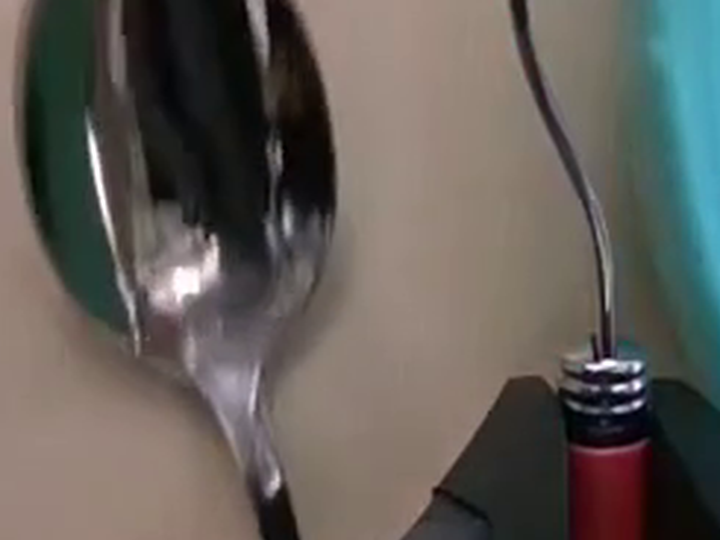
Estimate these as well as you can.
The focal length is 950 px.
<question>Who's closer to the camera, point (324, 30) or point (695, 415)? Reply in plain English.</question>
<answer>In the depth comparison of point (324, 30) and point (695, 415), the closer one is point (695, 415).</answer>
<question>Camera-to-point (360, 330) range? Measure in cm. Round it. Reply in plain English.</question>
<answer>The estimated depth of point (360, 330) from the camera is 13 cm.</answer>
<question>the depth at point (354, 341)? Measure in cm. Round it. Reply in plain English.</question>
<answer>The camera's distance to point (354, 341) comes out to 13 cm.</answer>
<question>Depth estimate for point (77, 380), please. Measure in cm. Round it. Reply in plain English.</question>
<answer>The distance between the lens and point (77, 380) is 12 cm.</answer>
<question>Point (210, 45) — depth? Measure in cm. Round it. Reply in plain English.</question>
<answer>The camera's distance to point (210, 45) comes out to 12 cm.</answer>
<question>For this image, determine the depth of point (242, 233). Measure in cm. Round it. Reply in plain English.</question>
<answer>From the lens, point (242, 233) is about 12 cm away.</answer>
